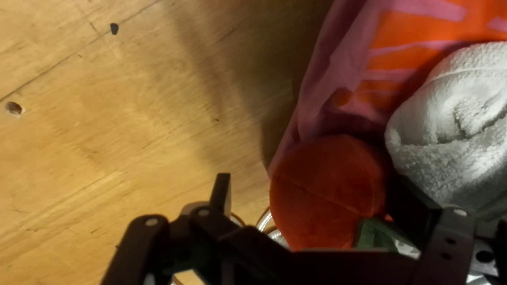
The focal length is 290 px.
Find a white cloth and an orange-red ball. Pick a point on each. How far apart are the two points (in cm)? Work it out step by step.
White cloth: pixel (467, 170), depth ≈ 14.5 cm
Orange-red ball: pixel (324, 179), depth ≈ 15.2 cm
Gap across the image ≈ 6.9 cm
Depth gap = 15.2 − 14.5 = 0.7 cm
Straight-line distance = √(gap across the image² + depth gap²) = √(6.9² + 0.7²) = 6.9 cm
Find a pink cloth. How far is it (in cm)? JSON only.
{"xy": [337, 75], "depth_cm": 15.0}
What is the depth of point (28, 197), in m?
0.23
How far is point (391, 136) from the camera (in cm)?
15.7
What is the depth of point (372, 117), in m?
0.17
